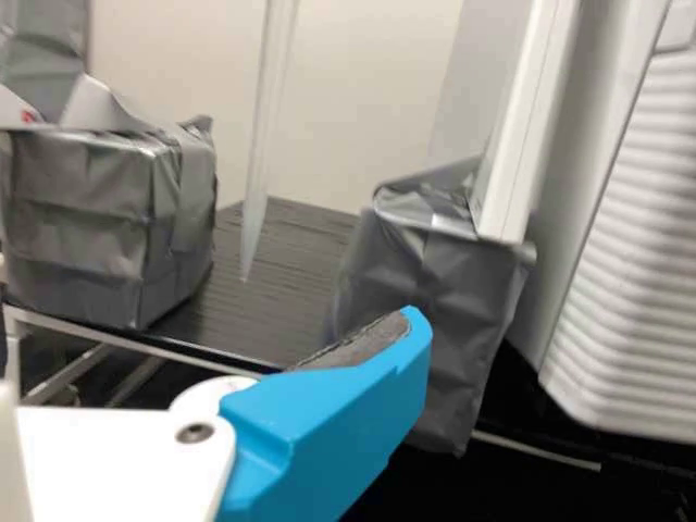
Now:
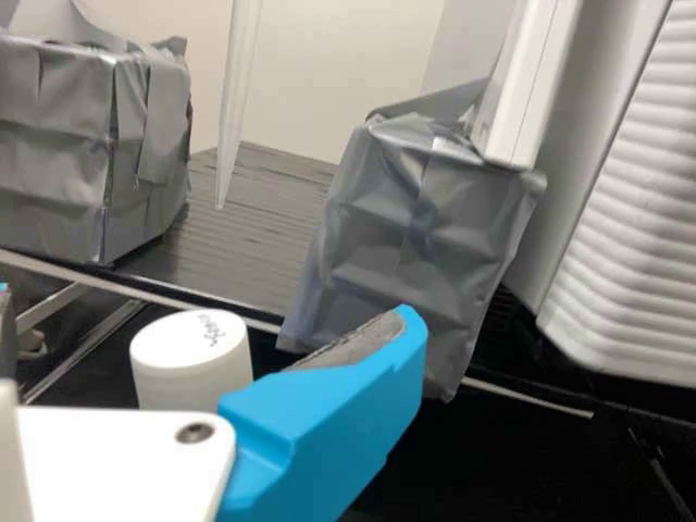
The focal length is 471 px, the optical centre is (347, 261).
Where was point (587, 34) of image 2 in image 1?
[570, 115]
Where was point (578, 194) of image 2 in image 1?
[568, 260]
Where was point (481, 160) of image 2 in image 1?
[475, 236]
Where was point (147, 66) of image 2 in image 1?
[179, 153]
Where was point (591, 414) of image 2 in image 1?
[599, 467]
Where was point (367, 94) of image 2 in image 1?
[377, 148]
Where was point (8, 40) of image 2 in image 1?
[60, 138]
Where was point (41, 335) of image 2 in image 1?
[76, 389]
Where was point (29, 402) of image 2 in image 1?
hidden
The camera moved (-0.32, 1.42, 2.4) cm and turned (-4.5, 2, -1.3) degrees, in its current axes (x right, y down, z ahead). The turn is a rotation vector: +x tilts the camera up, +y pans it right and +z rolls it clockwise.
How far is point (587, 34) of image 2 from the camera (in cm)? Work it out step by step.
Match in image 1: (570, 115)
Lens distortion: small
Corrected for the turn = (570, 115) rotated by (4.5, -2, 1.3) degrees = (560, 81)
Disparity in y = 81 − 34 = 47 px
Pixels from centre = 81 − 261 = -180 px
Depth = (focal length × move down − pixels from centre × move ahead) / disparity = (471 × 1.42 − (-180) × 2.4) / 47 = (668.82 − (-432)) / 47 = 1100.82 / 47 = 23.4 cm
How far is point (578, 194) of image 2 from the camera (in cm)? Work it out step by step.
Match in image 1: (568, 260)
Lens distortion: small
Corrected for the turn = (568, 260) rotated by (4.5, -2, 1.3) degrees = (549, 228)
Disparity in y = 228 − 194 = 34 px
Pixels from centre = 228 − 261 = -33 px
Depth = (focal length × move down − pixels from centre × move ahead) / disparity = (471 × 1.42 − (-33) × 2.4) / 34 = (668.82 − (-79.2)) / 34 = 748.02 / 34 = 22.0 cm
